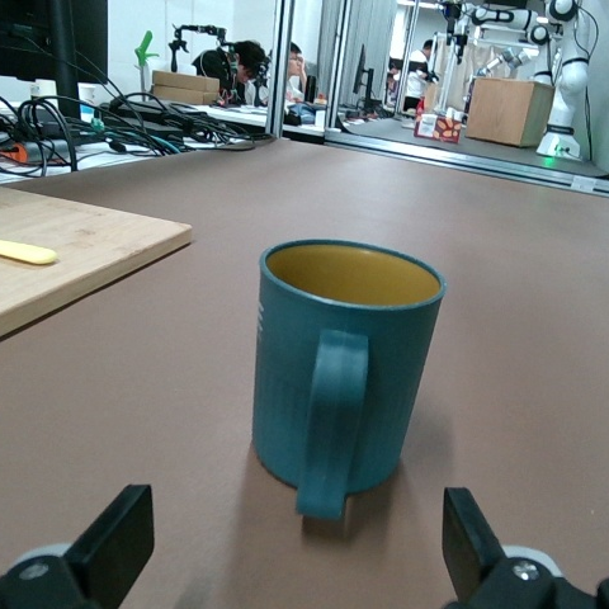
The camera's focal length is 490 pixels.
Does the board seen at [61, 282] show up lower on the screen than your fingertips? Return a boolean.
False
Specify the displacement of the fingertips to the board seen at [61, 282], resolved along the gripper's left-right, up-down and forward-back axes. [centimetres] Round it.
left: 18, then up: 7, then forward: 19
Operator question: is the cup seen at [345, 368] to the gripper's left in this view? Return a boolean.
False
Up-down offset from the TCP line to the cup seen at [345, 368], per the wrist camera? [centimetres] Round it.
up: 4
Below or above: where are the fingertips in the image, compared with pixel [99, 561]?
Above
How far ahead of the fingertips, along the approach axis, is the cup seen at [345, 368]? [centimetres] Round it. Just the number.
1
